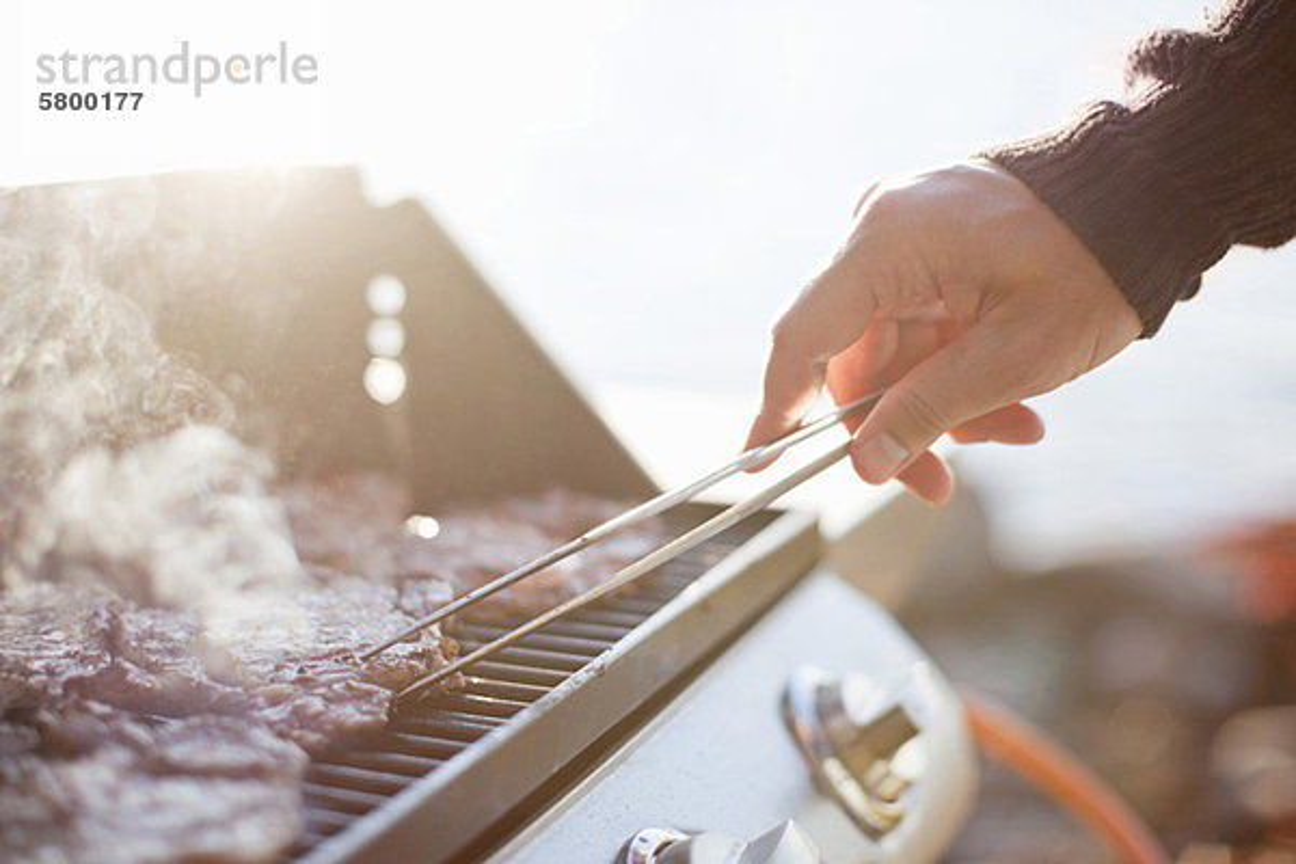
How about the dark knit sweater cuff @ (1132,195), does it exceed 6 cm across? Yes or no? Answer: Yes
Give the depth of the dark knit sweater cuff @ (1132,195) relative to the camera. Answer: 70.8 cm
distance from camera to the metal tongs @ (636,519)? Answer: 62.0 cm
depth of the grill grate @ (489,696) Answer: 63.8 cm
